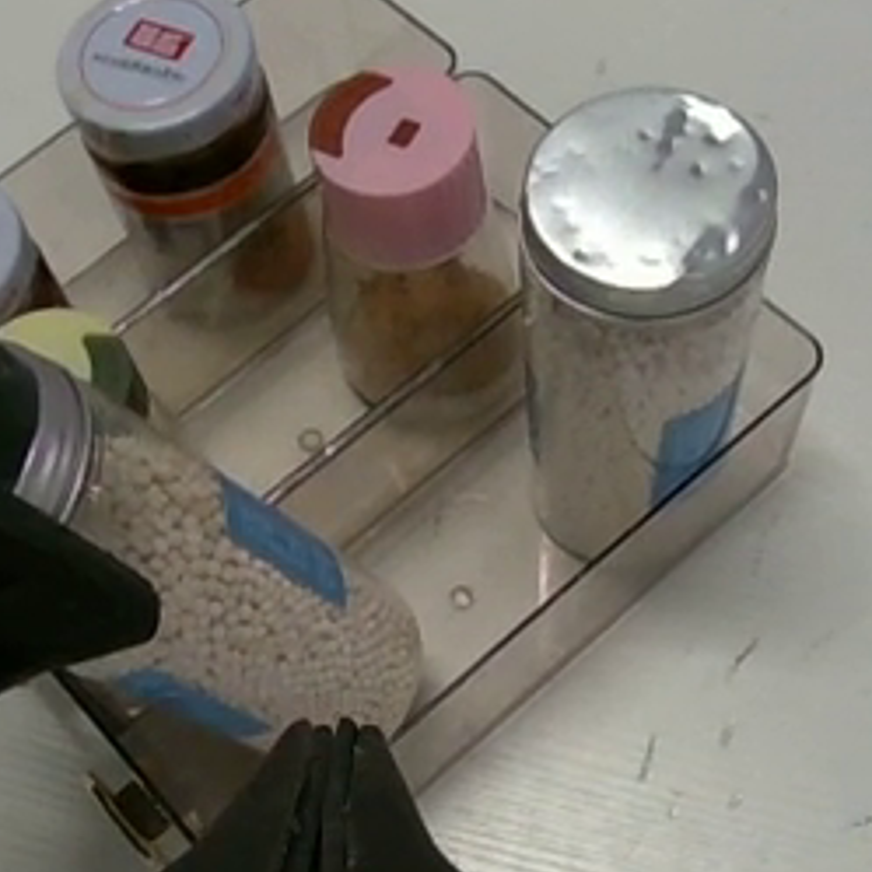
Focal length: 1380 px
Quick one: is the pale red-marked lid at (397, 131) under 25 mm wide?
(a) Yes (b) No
b
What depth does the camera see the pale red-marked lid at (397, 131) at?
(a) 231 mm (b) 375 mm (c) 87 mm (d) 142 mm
b
